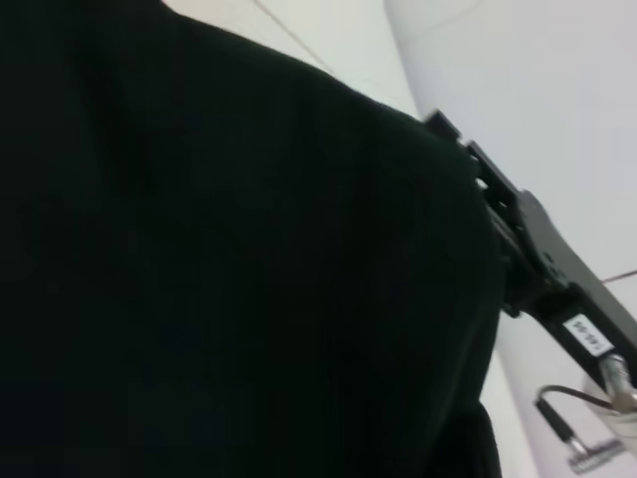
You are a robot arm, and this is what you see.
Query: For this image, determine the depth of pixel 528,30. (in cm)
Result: Looks like 69.1 cm.
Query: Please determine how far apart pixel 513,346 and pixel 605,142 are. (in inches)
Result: Looks like 9.3 in.
